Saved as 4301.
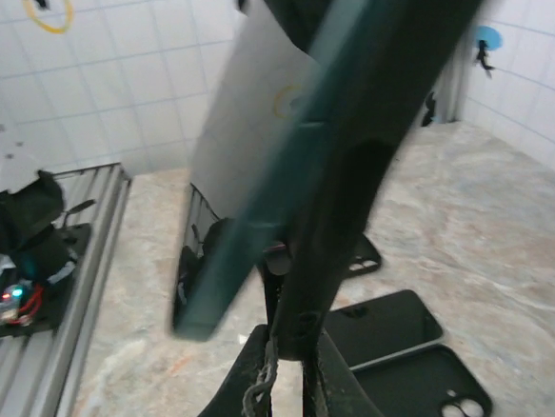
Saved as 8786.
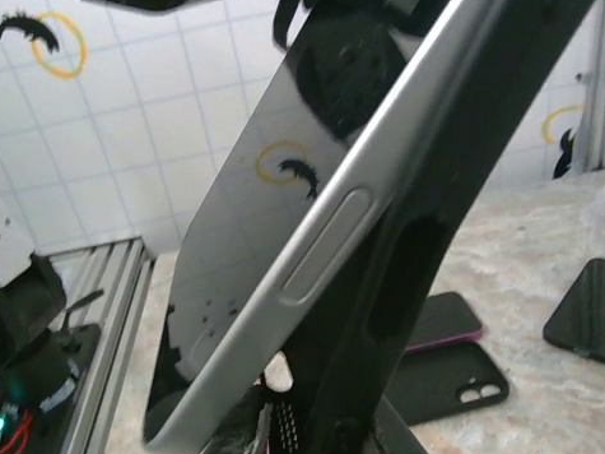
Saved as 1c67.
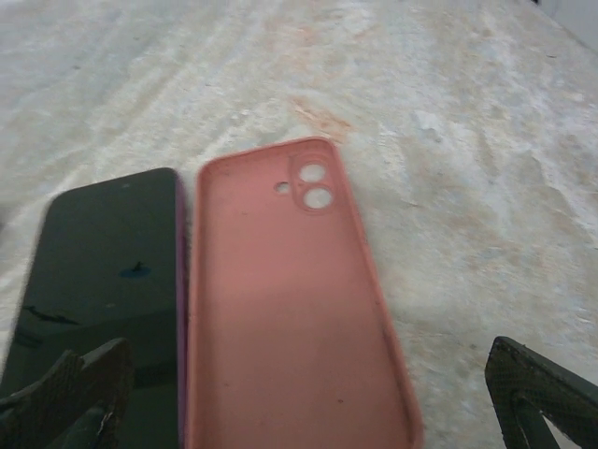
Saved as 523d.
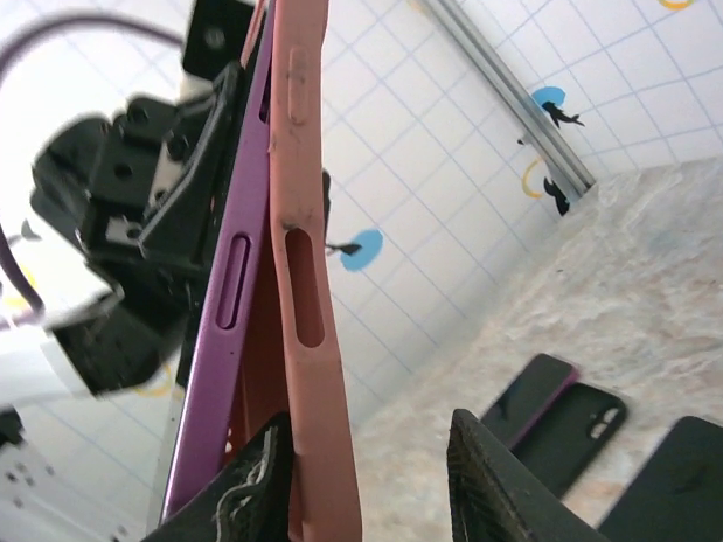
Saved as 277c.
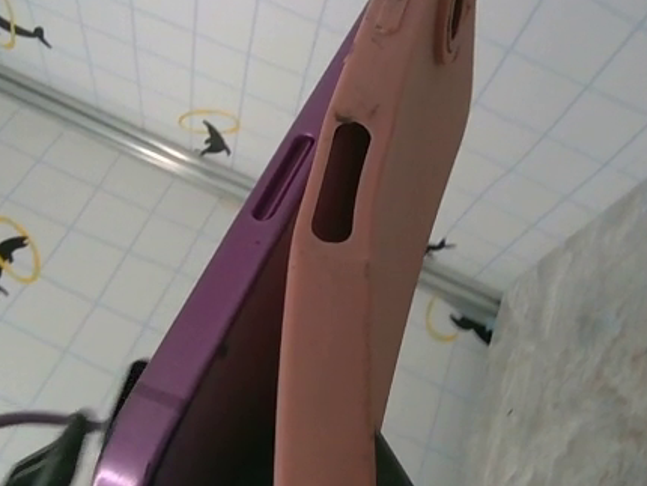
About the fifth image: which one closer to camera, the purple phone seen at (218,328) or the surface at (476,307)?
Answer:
purple phone seen at (218,328)
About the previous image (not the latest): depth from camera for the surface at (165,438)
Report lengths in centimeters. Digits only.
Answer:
72.1
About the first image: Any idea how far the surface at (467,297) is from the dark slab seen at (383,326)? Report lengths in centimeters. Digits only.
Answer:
11.0
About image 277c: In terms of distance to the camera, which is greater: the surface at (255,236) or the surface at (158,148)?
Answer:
surface at (158,148)
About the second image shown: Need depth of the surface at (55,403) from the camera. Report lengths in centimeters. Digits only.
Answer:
46.8
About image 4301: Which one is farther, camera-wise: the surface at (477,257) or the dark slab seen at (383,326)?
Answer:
surface at (477,257)
